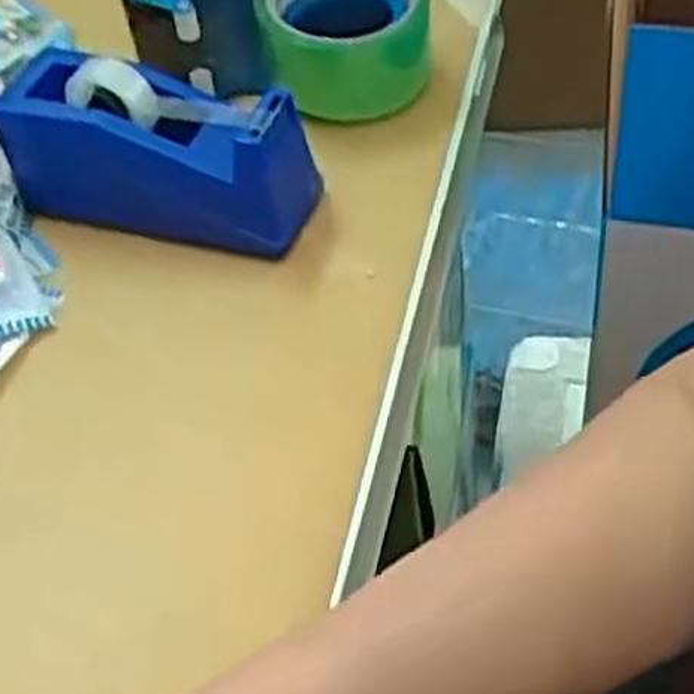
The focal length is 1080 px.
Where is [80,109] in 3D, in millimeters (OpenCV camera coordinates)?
(-127, -113, 530)

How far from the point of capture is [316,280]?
530mm

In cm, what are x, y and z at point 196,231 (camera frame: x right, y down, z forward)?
(-7.5, -5.8, 55.4)

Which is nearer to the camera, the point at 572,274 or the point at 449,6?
the point at 449,6

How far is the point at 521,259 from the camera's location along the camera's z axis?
1.17 metres

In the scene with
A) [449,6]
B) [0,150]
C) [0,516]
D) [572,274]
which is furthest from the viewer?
[572,274]

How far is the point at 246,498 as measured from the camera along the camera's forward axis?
52.1 centimetres

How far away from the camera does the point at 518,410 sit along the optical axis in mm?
937

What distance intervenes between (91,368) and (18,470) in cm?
5.8

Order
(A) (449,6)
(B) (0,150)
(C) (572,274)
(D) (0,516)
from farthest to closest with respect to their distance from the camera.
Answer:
(C) (572,274) → (A) (449,6) → (B) (0,150) → (D) (0,516)

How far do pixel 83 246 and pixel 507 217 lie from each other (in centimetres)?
72.0

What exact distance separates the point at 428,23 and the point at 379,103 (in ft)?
0.18

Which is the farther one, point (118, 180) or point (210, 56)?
point (210, 56)

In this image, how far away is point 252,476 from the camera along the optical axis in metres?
0.52

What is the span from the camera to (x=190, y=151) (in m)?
0.52

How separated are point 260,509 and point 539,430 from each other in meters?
0.47

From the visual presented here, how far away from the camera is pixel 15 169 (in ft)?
1.85

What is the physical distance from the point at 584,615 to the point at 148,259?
32.0 centimetres

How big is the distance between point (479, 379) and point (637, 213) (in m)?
0.61

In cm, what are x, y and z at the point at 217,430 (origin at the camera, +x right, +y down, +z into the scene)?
(-6.1, 4.0, 52.0)

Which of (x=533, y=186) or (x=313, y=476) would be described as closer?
(x=313, y=476)

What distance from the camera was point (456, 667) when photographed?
31.3 centimetres

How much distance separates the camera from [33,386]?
1.690 ft
